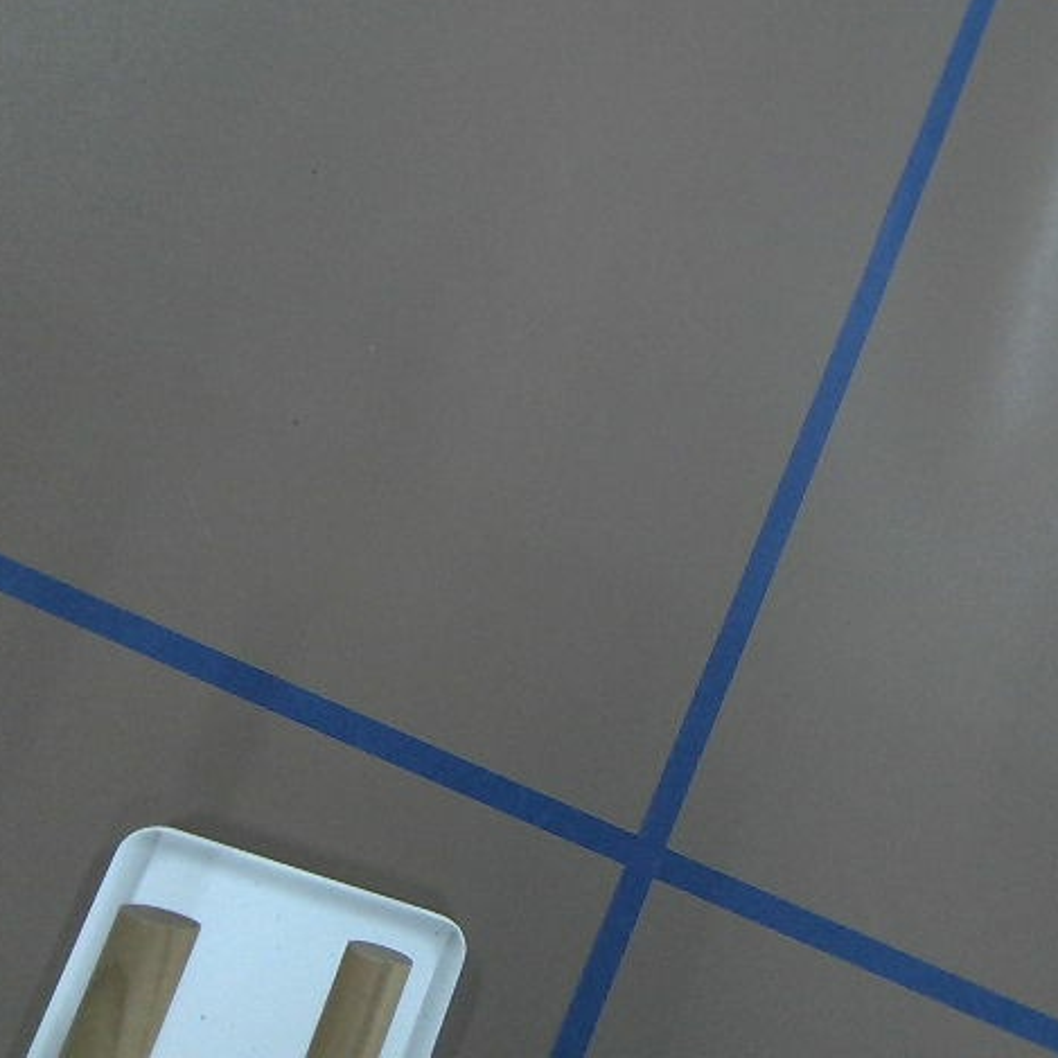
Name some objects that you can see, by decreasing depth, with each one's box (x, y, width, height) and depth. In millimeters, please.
1. white tray: [29, 828, 436, 230]; 310 mm
2. wooden cylinder: [307, 941, 104, 117]; 223 mm
3. wooden cylinder: [61, 905, 138, 153]; 188 mm

